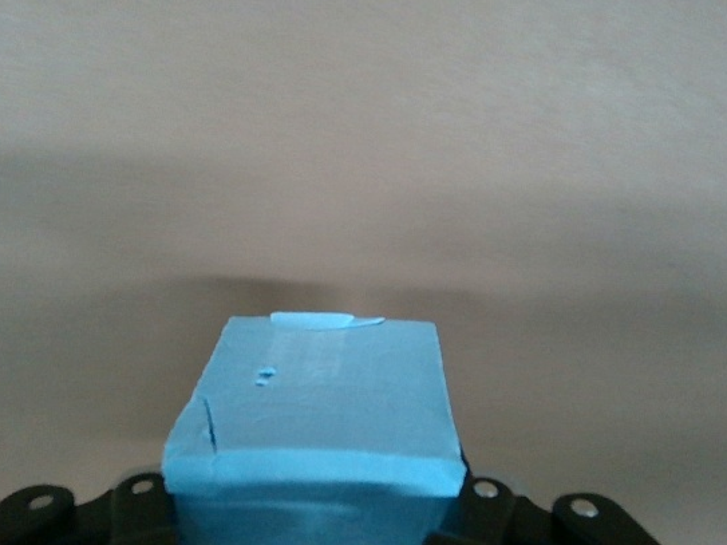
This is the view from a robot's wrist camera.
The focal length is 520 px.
Question: Check: the small matte sky-blue cube at x=313, y=423 nearer than 10 in to camera? (Y/N)
Answer: Y

Question: I'm wondering how far the small matte sky-blue cube at x=313, y=423 is from the point at x=60, y=198. I need it in inches. Round it.
Answer: approx. 6 in

Question: Which lies at a shorter distance from the camera: the point at x=445, y=433 or the point at x=312, y=324?
Answer: the point at x=445, y=433

